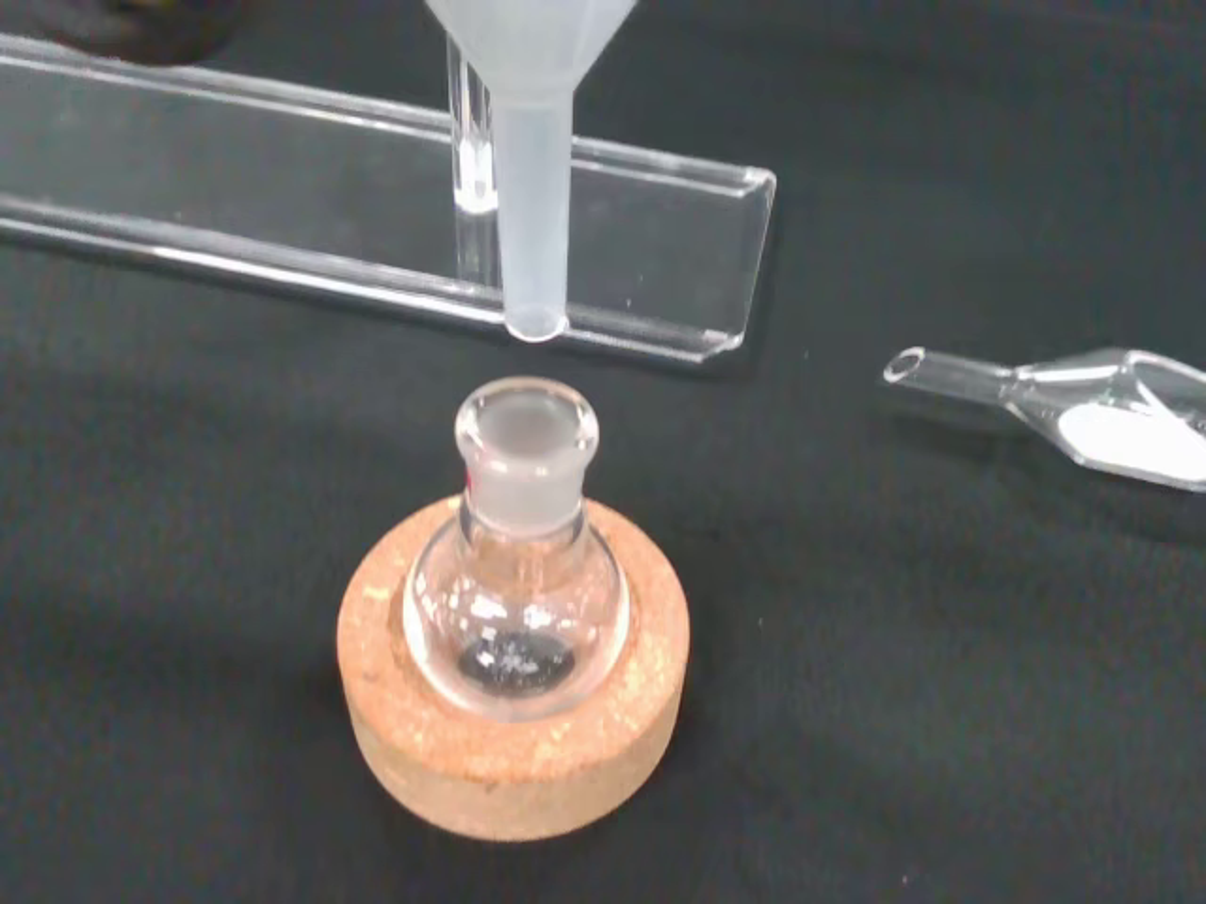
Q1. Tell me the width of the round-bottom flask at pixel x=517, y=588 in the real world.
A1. 4.1 centimeters.

